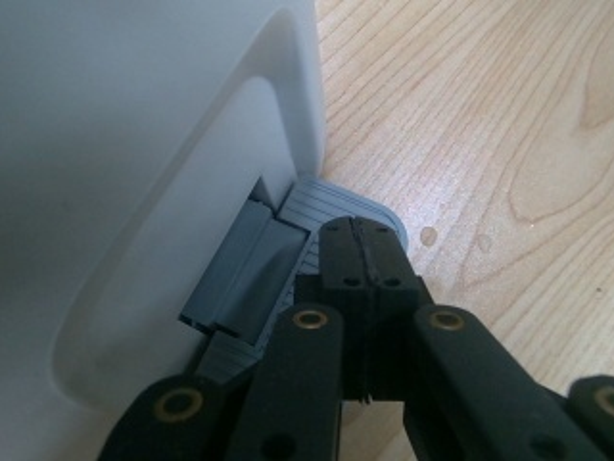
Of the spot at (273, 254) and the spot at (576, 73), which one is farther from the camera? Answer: the spot at (576, 73)
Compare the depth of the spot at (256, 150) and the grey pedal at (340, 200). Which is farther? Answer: the grey pedal at (340, 200)
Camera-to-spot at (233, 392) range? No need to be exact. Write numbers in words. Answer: six centimetres
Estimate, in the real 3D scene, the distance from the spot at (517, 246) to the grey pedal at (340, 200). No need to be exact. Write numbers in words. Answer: five centimetres
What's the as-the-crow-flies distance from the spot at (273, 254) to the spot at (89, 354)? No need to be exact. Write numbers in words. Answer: six centimetres
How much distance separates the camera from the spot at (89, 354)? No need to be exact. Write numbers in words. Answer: six centimetres
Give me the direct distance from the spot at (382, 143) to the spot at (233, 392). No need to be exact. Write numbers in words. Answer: ten centimetres
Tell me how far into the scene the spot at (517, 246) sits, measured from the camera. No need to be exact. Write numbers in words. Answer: twelve centimetres
